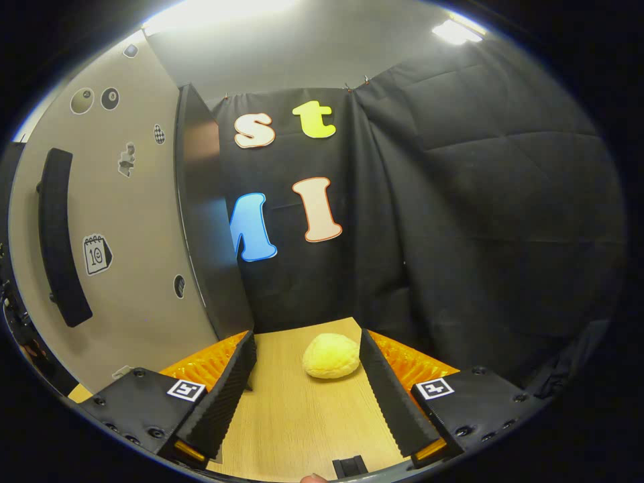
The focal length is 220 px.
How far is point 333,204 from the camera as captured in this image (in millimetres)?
914

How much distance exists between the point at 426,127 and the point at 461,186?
28.7 centimetres

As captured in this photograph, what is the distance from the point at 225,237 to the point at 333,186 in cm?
53.3

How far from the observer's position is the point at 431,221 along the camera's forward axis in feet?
2.32

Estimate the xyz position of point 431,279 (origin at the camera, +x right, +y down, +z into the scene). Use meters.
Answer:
(0.413, 0.158, 0.723)

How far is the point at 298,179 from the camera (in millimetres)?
889

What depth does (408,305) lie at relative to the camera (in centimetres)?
88.1

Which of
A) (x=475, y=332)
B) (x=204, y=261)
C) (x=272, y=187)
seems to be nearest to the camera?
(x=204, y=261)

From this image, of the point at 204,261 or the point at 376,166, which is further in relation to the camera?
the point at 376,166

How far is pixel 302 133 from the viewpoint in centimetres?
89.8

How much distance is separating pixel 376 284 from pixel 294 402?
0.66m

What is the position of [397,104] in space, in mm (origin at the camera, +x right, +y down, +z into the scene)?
(343, -678, 714)

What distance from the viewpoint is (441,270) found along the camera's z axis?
0.69 m

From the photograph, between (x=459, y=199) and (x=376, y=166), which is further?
(x=376, y=166)

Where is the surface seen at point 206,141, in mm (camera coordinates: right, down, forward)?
(-321, -326, 482)

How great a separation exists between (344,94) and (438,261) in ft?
3.55

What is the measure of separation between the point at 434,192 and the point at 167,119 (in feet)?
2.68

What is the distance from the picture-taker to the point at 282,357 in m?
0.62

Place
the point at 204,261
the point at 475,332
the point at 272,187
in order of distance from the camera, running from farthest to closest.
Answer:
the point at 272,187 > the point at 475,332 > the point at 204,261

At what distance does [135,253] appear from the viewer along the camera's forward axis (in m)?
0.19

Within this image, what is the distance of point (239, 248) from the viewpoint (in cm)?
81.1

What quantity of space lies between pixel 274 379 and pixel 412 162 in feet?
3.20

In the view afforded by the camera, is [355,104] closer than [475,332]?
No
